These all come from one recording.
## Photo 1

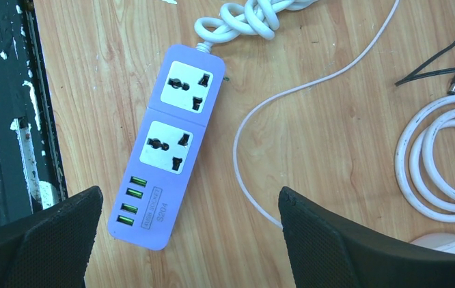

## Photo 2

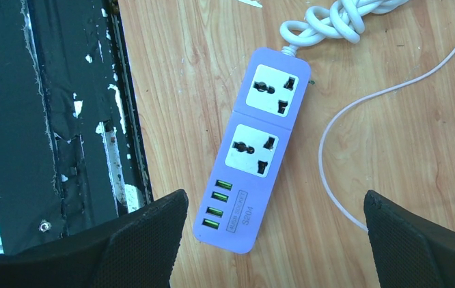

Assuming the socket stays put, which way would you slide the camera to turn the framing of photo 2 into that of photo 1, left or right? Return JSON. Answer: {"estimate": "right"}
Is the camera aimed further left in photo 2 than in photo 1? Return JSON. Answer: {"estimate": "yes"}
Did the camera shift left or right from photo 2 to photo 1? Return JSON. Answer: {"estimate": "right"}
